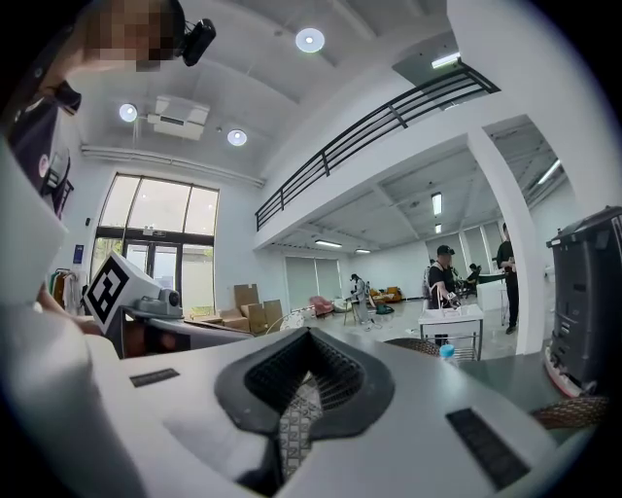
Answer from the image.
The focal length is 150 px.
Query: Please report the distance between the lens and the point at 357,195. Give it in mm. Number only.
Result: 2459
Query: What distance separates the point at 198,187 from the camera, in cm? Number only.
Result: 354.4
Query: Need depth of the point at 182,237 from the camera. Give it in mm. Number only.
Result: 3088
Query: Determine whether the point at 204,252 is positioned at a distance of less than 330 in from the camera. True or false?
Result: true
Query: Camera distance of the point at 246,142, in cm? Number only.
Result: 350.6
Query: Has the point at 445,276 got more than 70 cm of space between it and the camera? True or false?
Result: true
